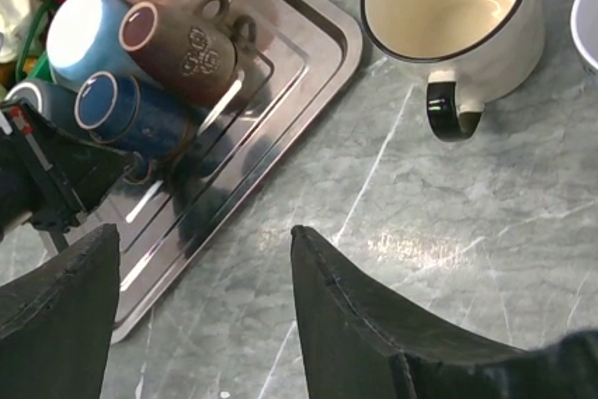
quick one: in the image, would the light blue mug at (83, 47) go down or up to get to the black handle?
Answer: down
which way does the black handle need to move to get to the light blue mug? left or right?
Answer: left
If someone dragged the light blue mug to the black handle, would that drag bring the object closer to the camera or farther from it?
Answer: closer
